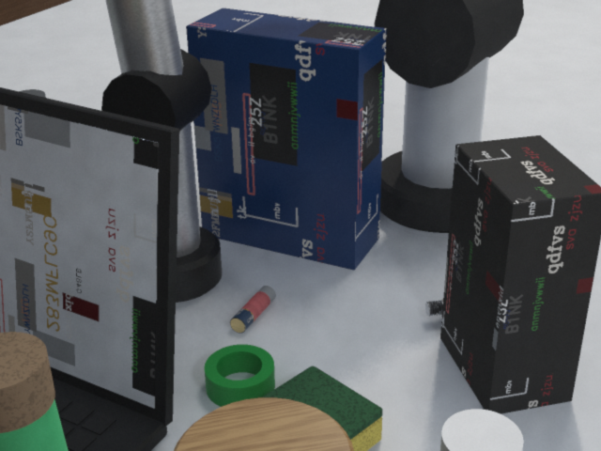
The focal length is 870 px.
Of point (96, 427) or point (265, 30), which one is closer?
point (96, 427)

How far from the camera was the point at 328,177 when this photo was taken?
28.36 inches

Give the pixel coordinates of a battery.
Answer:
[253, 309]

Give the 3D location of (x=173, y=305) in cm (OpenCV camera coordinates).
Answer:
(-7.9, 5.0, 54.7)

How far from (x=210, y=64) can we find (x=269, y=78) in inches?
2.12

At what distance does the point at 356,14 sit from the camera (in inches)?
57.01

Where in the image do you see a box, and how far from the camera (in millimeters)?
(291, 133), 717 millimeters

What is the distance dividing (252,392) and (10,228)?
7.74 inches

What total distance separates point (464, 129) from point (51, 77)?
644 millimetres

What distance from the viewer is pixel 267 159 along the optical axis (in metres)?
0.739

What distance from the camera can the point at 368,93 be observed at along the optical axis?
0.695m

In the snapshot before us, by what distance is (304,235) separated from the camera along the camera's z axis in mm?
758

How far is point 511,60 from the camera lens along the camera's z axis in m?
1.236

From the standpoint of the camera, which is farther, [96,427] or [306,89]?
[306,89]

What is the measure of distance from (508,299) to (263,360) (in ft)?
0.590

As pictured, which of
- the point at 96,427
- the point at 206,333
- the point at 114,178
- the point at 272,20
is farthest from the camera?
the point at 272,20

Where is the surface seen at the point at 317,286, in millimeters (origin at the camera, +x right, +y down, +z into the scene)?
(15, 51, 733)

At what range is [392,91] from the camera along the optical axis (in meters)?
1.132

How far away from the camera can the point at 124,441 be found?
0.558 m
